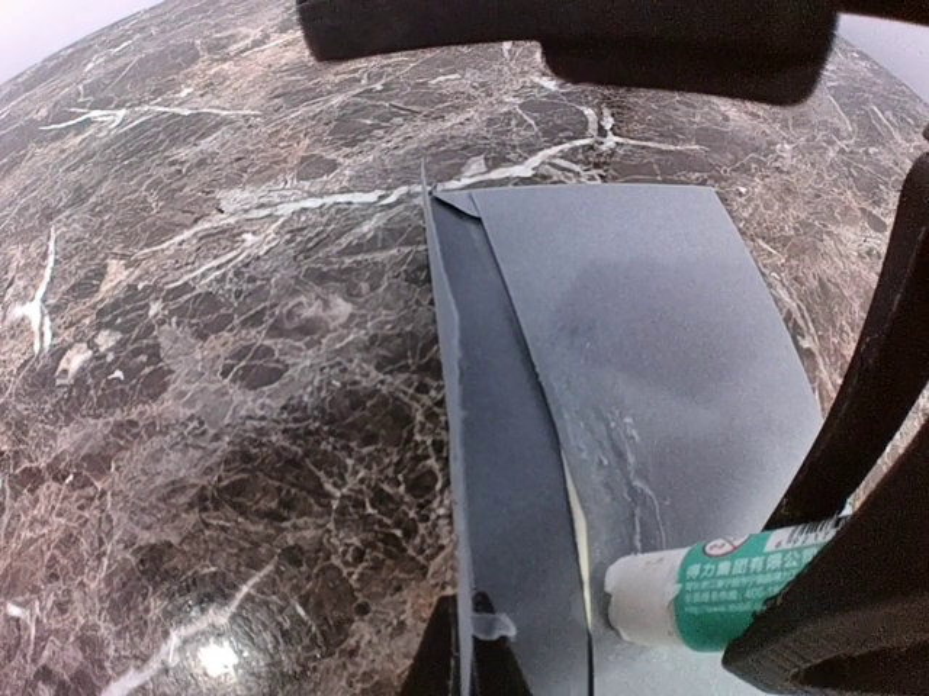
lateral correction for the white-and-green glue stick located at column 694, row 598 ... 4 centimetres right
